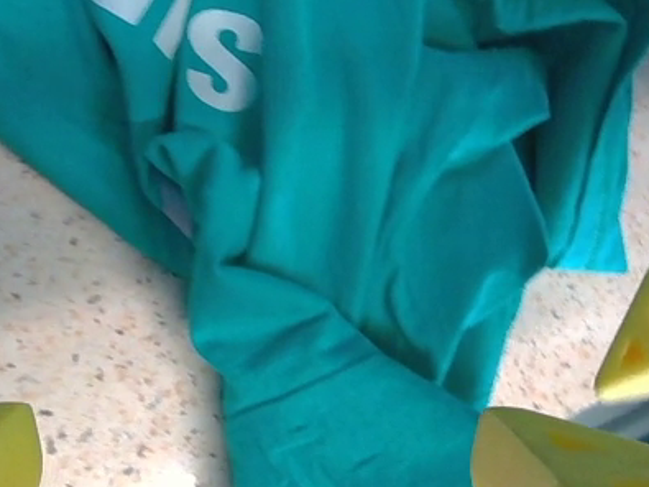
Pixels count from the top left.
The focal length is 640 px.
Question: Estimate the distance from the camera to the crumpled shirt @ column 345, row 139. Report lengths in millimeters. Reply in plain English.
Answer: The crumpled shirt @ column 345, row 139 sits about 210 millimetres away.

Question: Estimate the distance from the camera to the spot at column 416, row 449. Report lengths in millimeters. Reply in plain English.
Answer: The spot at column 416, row 449 sits about 193 millimetres away.

Question: Estimate the distance from the camera to the spot at column 329, row 148. Report lengths in millimeters. Reply in plain English.
Answer: The spot at column 329, row 148 sits about 209 millimetres away.

Question: Estimate the distance from the camera to the spot at column 283, row 185. Report lengths in millimeters. Reply in plain English.
Answer: The spot at column 283, row 185 sits about 202 millimetres away.

Question: Estimate the distance from the camera to the spot at column 498, row 347. Report lengths in millimeters. Reply in plain English.
Answer: The spot at column 498, row 347 sits about 240 millimetres away.

Question: Estimate the distance from the camera to the spot at column 452, row 213. Report lengths in millimeters. Reply in plain English.
Answer: The spot at column 452, row 213 sits about 224 millimetres away.

Question: Roughly how much farther back than the spot at column 199, row 224 is the spot at column 449, row 162 in millimeters? Reply in plain English.
Answer: 37 millimetres.

